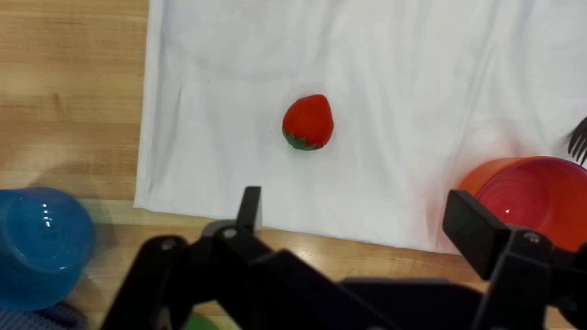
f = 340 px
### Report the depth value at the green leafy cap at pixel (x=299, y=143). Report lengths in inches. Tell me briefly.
Roughly 11.6 in from the viewpoint.

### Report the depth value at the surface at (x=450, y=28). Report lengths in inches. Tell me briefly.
Roughly 11.9 in from the viewpoint.

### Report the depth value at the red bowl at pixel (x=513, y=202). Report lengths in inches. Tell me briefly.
Roughly 13.3 in from the viewpoint.

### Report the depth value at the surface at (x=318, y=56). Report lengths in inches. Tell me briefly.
Roughly 12.1 in from the viewpoint.

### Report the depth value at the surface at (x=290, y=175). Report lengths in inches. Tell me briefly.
Roughly 13.2 in from the viewpoint.

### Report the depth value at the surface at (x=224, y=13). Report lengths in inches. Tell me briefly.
Roughly 11.8 in from the viewpoint.

